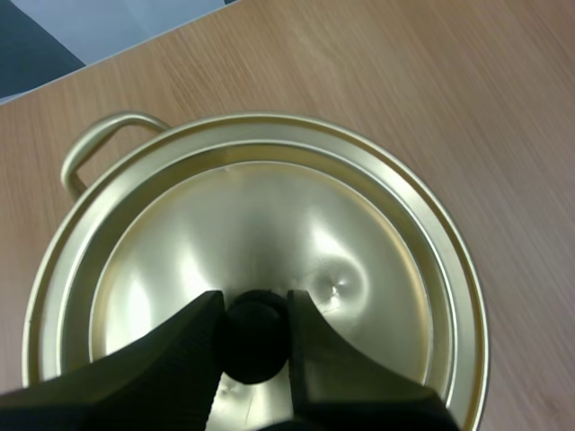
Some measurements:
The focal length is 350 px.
The actual distance between pixel <440, 143> and pixel <368, 23> is close to 0.105 m.
Measured from the camera, pixel <440, 143> is 0.224 m away.
Along the camera's viewing axis, pixel <368, 23> is 0.252 m out.
In this image, the depth of pixel <337, 224> is roughly 0.148 m.
In the real scene, pixel <155, 216> and pixel <337, 224> are separated by 0.077 m, point to point.
Relative to the camera, pixel <155, 216> sits at a depth of 0.149 m.
In camera coordinates, pixel <213, 123> has a depth of 0.146 m.
